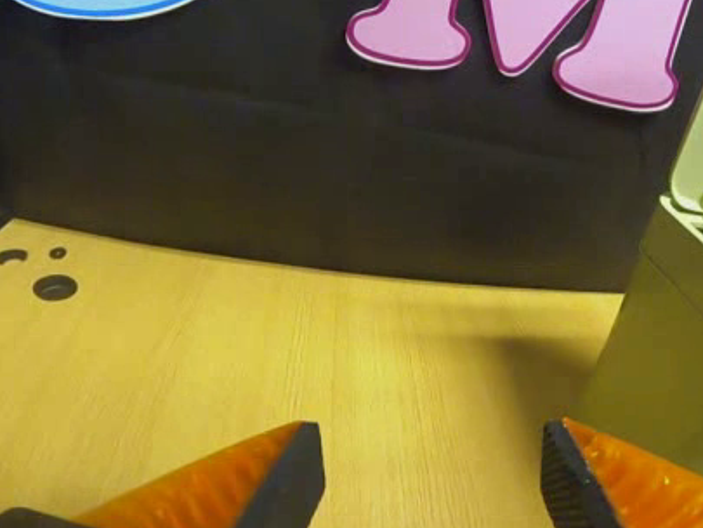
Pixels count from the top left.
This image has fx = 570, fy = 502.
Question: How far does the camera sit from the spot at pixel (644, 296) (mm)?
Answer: 375 millimetres, roughly.

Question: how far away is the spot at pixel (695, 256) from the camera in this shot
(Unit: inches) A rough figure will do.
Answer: 12 inches or so.

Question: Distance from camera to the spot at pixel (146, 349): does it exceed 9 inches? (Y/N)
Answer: Y

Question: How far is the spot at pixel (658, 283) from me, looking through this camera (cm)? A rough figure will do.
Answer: It's roughly 35 centimetres from the lens.

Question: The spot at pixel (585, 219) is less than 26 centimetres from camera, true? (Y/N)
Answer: N

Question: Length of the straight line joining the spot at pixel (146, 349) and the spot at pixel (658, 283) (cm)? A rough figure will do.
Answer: Around 45 centimetres.

